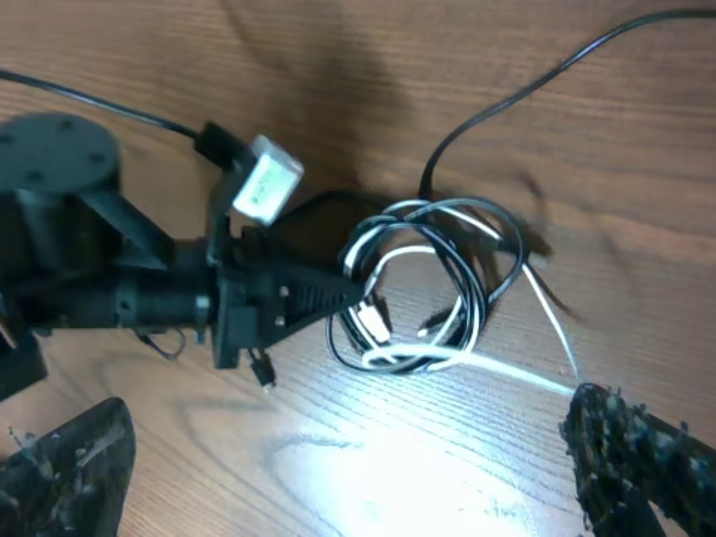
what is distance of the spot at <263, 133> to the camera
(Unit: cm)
39.0 centimetres
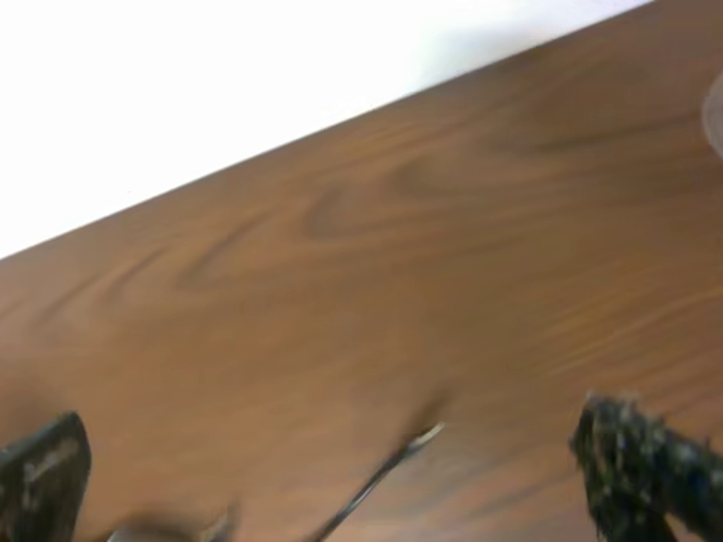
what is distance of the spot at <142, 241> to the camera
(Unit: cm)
48.3 centimetres
